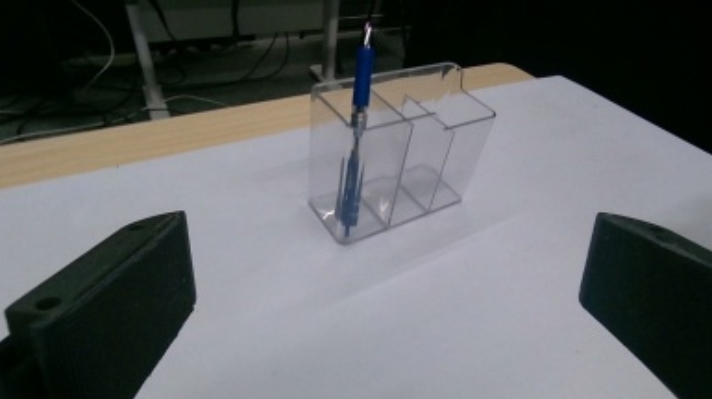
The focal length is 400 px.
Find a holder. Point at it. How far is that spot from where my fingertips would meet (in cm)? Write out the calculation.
Where the fingertips would meet: pixel (396, 228), depth ≈ 11.2 cm
Holder: pixel (394, 154), depth ≈ 26.7 cm
Forward = object depth − fingertip depth = 26.7 − 11.2 = 15.5 cm
Right of the fingertips ≈ 1.3 cm
Down from the fingertips ≈ -4.7 cm
Total distance = √(forward² + right² + down²) = √(15.5² + 1.3² + (-4.7)²) = 16.2 cm
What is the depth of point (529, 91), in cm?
54.3
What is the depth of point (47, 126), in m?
1.40
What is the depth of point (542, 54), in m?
1.25
